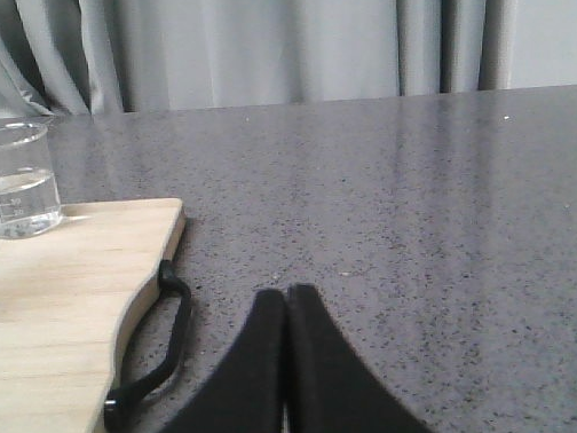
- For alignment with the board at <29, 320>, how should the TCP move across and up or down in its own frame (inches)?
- left: 4.8 inches, down: 3.4 inches
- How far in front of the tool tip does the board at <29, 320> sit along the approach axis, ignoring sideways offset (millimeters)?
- 127 millimeters
